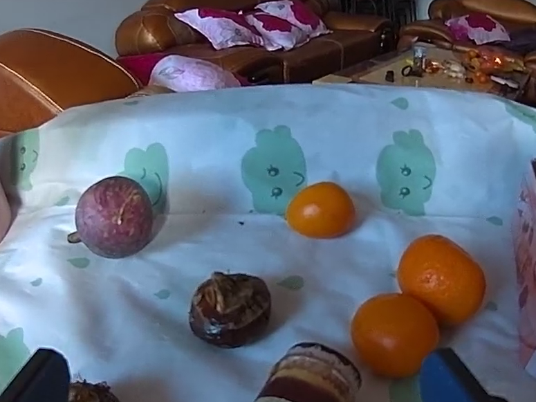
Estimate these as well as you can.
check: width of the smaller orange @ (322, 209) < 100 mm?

Yes.

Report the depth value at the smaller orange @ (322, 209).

About 24.9 cm.

